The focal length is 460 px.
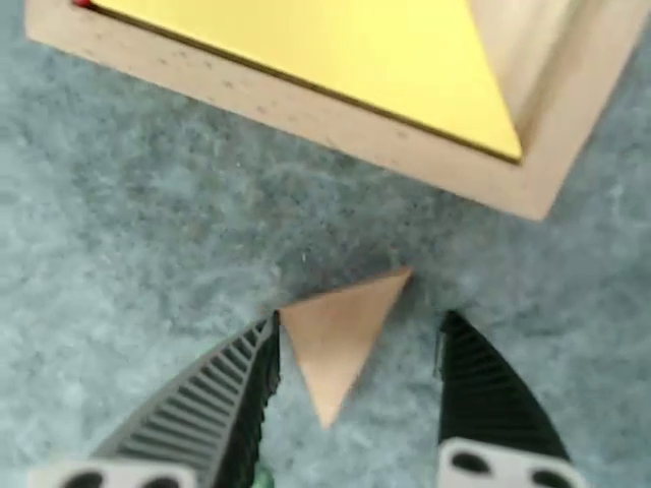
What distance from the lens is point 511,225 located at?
10.3 cm

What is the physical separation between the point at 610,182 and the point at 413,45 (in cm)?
5.2

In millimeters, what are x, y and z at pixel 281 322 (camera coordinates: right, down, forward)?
(-8, 21, 115)

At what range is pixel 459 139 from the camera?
9.3cm

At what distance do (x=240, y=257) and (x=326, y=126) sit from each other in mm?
38

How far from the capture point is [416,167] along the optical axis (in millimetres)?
95

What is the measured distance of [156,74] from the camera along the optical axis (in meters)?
0.093

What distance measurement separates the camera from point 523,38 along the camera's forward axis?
8.7 cm

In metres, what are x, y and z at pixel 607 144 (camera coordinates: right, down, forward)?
(0.060, -0.019, 0.094)

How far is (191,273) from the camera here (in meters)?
0.114

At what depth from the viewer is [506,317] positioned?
112 millimetres

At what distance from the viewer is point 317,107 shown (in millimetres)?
92

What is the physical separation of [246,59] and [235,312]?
0.060m

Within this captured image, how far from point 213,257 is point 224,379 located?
3.1cm

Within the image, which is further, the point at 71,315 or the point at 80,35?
the point at 71,315

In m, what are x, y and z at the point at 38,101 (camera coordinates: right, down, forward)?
(-0.062, -0.031, 0.104)

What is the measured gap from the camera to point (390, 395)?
0.123m

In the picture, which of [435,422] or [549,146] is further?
[435,422]

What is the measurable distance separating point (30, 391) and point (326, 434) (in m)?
0.086

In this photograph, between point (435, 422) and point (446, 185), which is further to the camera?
point (435, 422)
